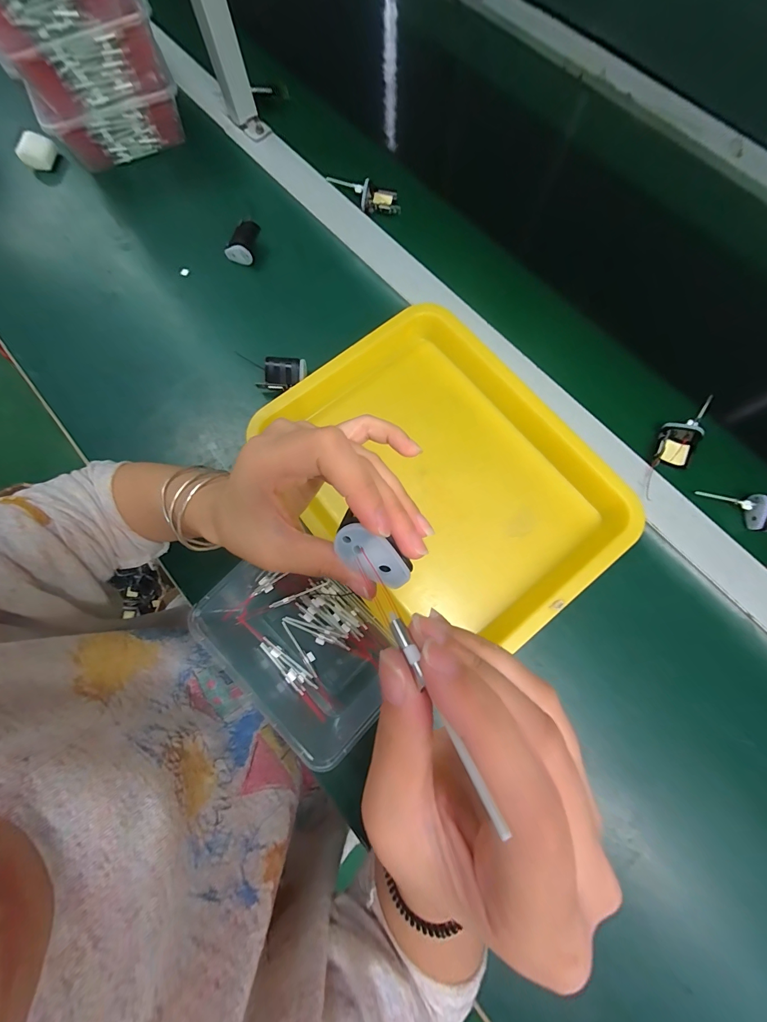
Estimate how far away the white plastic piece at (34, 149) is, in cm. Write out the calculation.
Edges: (16, 144), (56, 162)
Physical size: about 5.8 cm
Size in pixels = sqrt((56 - 16)^2 + (162 - 144)^2) = 44 px
Focal length: about 340 px
Depth = focal length * physical size / size in pixels = 340 * 5.8 / 44 = 44.8 cm
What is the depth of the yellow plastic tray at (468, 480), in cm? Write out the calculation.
Edges: (339, 353), (568, 604)
Physical size: about 34.5 cm
Size in pixels = sqrt((568 - 339)^2 + (604 - 353)^2) = 340 px
Depth = focal length * physical size / size in pixels = 340 * 34.5 / 340 = 34.5 cm
